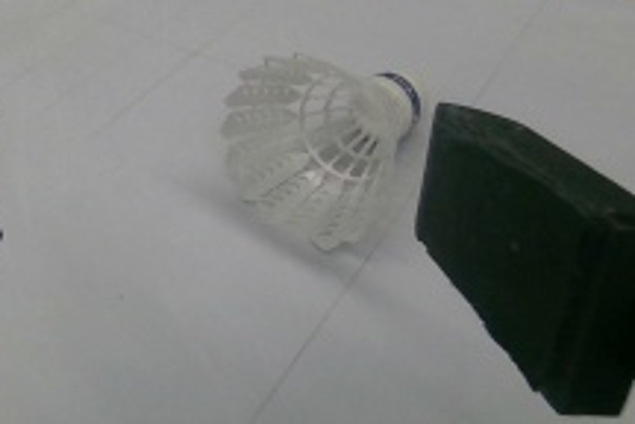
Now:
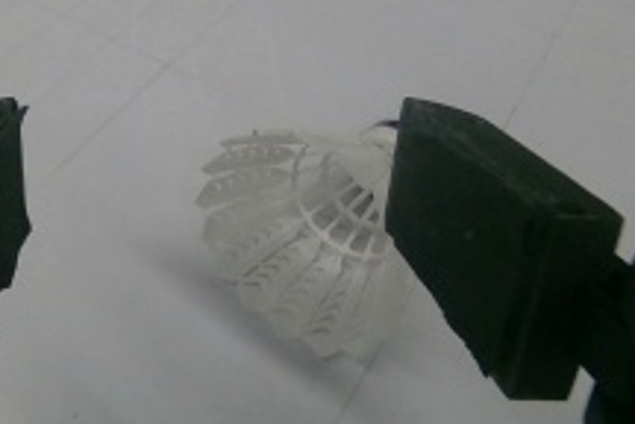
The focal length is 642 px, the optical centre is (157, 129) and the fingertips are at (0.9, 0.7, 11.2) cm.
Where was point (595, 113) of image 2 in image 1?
[562, 81]
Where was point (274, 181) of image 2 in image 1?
[285, 120]
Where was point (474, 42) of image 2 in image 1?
[457, 31]
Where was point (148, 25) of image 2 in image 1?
[177, 25]
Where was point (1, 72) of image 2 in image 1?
[53, 62]
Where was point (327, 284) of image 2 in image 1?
[331, 202]
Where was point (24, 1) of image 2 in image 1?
[71, 11]
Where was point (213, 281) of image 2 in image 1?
[233, 202]
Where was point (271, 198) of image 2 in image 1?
[283, 135]
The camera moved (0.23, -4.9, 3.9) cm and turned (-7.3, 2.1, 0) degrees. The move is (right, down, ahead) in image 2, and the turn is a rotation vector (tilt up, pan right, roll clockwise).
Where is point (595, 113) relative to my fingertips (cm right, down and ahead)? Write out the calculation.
Same point in image 1: (562, 81)
Lens distortion: small
Without the rotation = (562, 81) rotated by (7.3, -2.1, 0) degrees = (537, 0)
Parallax in y = 0 - 113 = -113 px
Pixels from centre = 0 - 129 = -129 px
Depth = (focal length · move down - pixels from centre · move ahead) / parallax = (642 · (-4.9) - (-129) · 3.9) / (-113) = (-3145.8 - (-503.1)) / (-113) = -2642.7 / (-113) = 23.4 cm
Right of the camera ≈ 16.1 cm
Down from the camera ≈ -0.6 cm
Offset = (right, down, depth) - fingertips = (16.1, -0.6, 23.4) - (0.9, 0.7, 11.2) = (15.2, -1.3, 12.2) cm
If I closed now, would that point be between the fingertips? no
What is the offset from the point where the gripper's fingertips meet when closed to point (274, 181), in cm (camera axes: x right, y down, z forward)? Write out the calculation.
Same point in image 1: (285, 120)
Lens distortion: small
Without the rotation = (285, 120) rotated by (7.3, -2.1, 0) degrees = (262, 38)
Parallax in y = 38 - 181 = -143 px
Pixels from centre = 38 - 129 = -91 px
Depth = (focal length · move down - pixels from centre · move ahead) / parallax = (642 · (-4.9) - (-91) · 3.9) / (-143) = (-3145.8 - (-354.9)) / (-143) = -2790.9 / (-143) = 19.5 cm
Right of the camera = (x - centre x) · depth / focal length = (274 - 157) · 19.5 / 642 = 3.6 cm
Down from the camera = (y - centre y) · depth / focal length = (181 - 129) · 19.5 / 642 = 1.6 cm
Offset = (right, down, depth) - fingertips = (3.6, 1.6, 19.5) - (0.9, 0.7, 11.2) = (2.7, 0.9, 8.3) cm
If I closed now, would that point be between the fingertips? no
